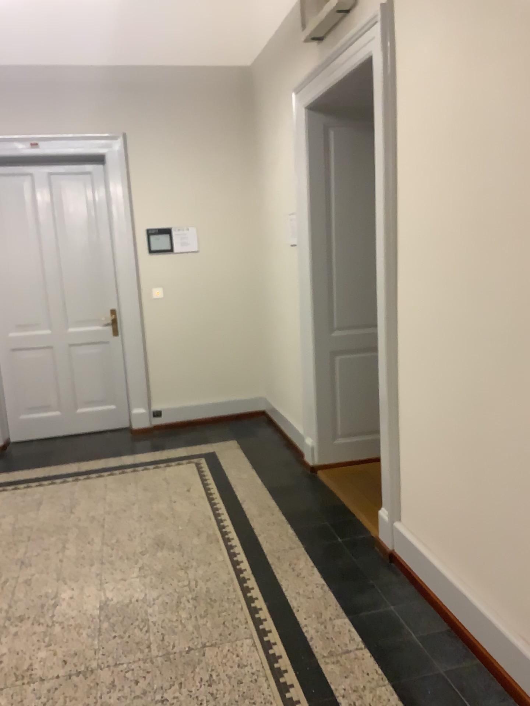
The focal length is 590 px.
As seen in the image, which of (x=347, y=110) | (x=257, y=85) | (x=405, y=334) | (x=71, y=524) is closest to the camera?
(x=405, y=334)

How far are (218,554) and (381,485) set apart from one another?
2.91ft

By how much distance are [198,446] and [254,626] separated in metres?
2.33

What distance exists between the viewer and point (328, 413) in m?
3.95

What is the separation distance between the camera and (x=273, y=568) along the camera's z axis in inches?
111

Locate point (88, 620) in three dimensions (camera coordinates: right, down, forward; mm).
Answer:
(-743, 1167, 2510)

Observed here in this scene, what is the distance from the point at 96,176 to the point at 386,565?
380 cm

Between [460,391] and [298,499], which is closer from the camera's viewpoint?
[460,391]

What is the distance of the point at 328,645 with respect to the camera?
2.27m

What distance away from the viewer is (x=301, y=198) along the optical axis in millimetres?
3693

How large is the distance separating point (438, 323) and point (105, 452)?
3140 millimetres

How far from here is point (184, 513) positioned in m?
3.48

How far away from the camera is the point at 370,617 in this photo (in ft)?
7.91

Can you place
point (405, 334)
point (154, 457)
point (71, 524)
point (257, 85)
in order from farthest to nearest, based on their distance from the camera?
point (257, 85), point (154, 457), point (71, 524), point (405, 334)

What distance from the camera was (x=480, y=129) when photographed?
6.38 ft

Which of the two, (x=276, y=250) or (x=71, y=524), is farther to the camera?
(x=276, y=250)

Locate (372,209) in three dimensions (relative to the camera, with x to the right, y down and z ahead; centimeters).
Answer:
(69, -86, 374)

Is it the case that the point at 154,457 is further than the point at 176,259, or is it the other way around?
the point at 176,259

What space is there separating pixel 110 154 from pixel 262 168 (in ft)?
4.09

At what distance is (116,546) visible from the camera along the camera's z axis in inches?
123

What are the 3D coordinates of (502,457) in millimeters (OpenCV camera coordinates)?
(793, 374, 1970)

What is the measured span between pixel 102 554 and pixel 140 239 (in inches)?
106

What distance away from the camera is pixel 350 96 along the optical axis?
11.5ft
